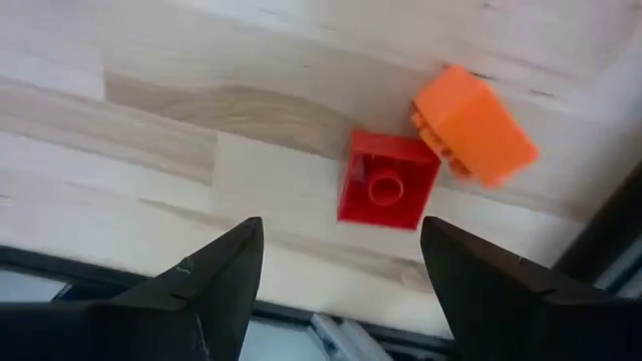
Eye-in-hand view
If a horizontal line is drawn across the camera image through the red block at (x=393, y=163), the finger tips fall below it.
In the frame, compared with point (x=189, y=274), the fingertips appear higher.
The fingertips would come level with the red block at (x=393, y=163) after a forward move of 1.9 centimetres.
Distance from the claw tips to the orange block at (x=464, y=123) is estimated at 5.0 centimetres.
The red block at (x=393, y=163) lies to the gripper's right.
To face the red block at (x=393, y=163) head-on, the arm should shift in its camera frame up.
